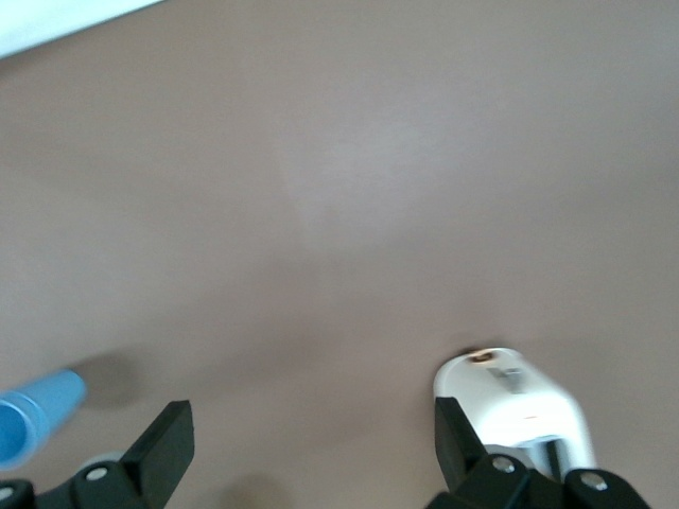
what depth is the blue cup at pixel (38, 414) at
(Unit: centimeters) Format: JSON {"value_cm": 48.8}
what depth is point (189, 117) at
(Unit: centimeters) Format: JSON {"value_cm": 56.0}
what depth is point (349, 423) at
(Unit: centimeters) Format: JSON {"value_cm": 62.4}
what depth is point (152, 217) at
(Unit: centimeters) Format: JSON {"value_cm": 57.5}
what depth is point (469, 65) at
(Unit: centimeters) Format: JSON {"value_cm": 56.6}
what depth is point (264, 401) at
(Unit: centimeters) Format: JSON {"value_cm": 61.4}
